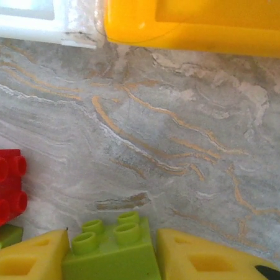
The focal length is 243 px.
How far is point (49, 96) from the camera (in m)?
0.11
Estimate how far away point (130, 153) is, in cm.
11.0
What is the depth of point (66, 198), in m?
0.11
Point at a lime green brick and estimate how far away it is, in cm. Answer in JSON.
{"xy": [109, 267], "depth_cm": 7.9}
